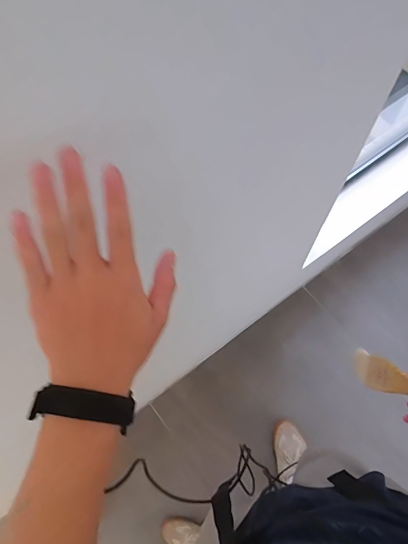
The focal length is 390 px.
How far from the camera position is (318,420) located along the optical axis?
1.49m

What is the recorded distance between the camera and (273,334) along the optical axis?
1583mm

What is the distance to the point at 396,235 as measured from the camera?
1717 millimetres

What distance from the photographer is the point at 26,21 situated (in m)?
0.95

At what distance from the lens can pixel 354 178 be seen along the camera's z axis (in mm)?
1896

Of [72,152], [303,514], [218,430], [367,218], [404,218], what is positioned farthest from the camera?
[367,218]

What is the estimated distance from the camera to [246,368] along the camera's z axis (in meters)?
1.54

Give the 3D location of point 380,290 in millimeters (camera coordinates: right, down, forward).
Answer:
(721, 81, 1617)

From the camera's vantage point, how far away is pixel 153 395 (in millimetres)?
1411

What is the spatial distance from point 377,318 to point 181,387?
2.724ft

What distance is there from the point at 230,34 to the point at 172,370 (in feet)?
3.51

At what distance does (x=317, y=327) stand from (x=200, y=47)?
106.8cm

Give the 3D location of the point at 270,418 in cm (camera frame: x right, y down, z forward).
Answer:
(26.3, 57.8, 149.8)

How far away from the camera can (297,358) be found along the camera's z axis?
1.56m

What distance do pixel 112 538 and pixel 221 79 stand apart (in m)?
1.48

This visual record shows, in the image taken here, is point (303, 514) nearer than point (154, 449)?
Yes

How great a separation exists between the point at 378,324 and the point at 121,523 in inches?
48.08

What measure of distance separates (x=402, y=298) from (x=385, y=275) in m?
0.12

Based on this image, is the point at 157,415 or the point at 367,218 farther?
the point at 367,218

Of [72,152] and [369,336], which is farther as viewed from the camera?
[369,336]

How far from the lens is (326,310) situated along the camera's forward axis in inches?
62.17

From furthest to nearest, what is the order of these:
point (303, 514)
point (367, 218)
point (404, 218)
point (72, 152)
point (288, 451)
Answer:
1. point (367, 218)
2. point (404, 218)
3. point (288, 451)
4. point (303, 514)
5. point (72, 152)

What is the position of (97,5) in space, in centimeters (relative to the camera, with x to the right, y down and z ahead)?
(-23.8, -59.0, 92.8)
